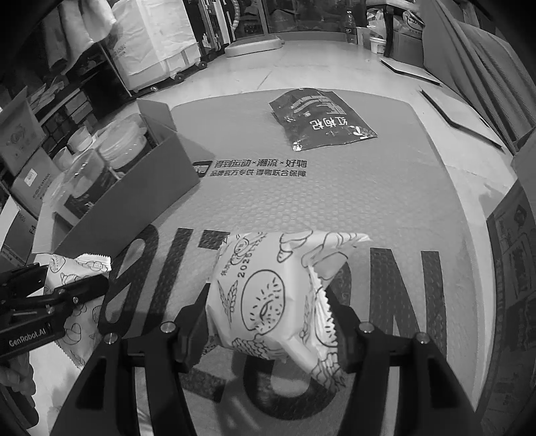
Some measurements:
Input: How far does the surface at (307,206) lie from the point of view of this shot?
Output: Around 22.3 cm
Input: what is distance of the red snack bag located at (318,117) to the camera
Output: Around 28.5 cm
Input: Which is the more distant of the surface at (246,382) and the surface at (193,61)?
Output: The surface at (193,61)
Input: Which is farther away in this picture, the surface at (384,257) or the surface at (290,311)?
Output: The surface at (384,257)
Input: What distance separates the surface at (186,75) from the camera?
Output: Around 80.7 cm
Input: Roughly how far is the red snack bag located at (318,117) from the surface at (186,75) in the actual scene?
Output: Around 98.7 cm
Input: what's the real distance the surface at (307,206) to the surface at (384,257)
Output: Around 9.9 cm
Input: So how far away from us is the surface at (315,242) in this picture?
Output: Around 8.9 cm
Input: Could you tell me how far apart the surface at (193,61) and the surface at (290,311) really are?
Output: Around 125.3 cm
